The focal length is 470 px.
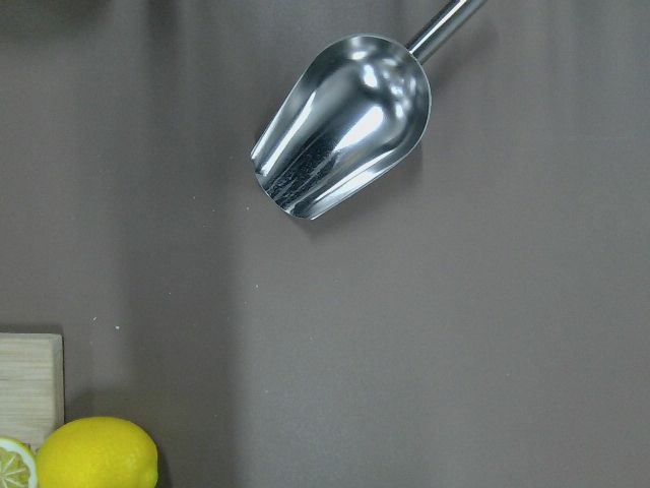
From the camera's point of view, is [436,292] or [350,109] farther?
[436,292]

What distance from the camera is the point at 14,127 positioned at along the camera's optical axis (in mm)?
376

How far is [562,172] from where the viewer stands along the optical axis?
15.05 inches

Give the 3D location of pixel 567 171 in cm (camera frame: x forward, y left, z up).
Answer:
(38.2, -19.6, 5.8)

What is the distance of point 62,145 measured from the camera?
37.7 centimetres

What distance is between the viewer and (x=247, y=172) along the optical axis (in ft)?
1.245

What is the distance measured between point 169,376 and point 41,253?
14.4 cm

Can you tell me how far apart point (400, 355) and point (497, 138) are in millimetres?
193

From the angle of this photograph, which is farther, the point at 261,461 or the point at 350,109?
the point at 261,461

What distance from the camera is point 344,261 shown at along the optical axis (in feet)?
1.256

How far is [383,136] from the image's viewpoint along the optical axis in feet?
1.151

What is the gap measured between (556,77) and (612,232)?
0.134 meters

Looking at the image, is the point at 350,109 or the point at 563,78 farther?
the point at 563,78

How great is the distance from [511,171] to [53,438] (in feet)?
1.333

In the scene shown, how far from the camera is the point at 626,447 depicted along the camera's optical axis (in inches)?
15.44

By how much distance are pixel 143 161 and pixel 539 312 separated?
34.6 cm

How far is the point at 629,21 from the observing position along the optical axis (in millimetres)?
379

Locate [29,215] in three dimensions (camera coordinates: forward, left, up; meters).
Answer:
(0.379, 0.240, 0.022)

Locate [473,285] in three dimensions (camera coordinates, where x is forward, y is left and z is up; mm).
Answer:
(385, -121, -35)

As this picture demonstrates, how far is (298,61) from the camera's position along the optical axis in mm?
377

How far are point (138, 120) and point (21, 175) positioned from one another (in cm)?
10.4
